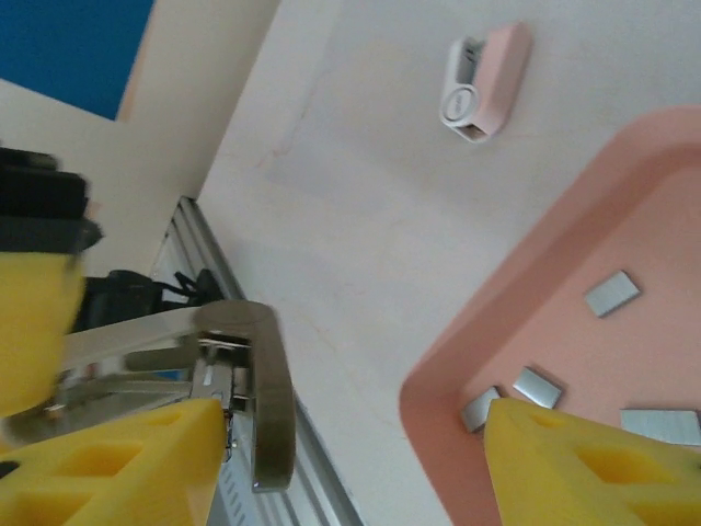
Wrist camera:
Does the surface at (607, 349) sit beyond the 28 cm mark from the camera?
No
Tell me how far into the scene the surface at (623, 285) sits, measured from the camera. Measure in cm. Just the number.
18.5
What's the distance from my viewpoint to the surface at (661, 356)? Measure in cm. Just the number.
17.3
Range to the surface at (35, 429)? Measure in cm. Just the number.
9.3
The surface at (600, 93) is how far from the camera? Measure in cm. Just the number.
21.7
